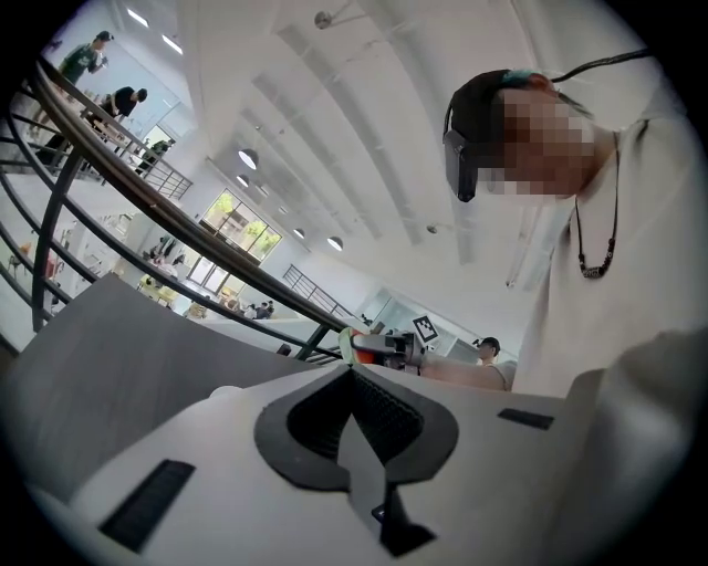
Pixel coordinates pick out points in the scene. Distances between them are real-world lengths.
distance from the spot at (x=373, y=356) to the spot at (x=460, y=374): 19.0cm
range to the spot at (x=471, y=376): 27.7cm
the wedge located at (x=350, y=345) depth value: 29.3cm
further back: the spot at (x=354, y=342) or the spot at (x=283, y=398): the spot at (x=354, y=342)
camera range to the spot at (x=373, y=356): 30.3cm
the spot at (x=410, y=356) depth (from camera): 29.4cm
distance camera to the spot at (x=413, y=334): 31.0cm
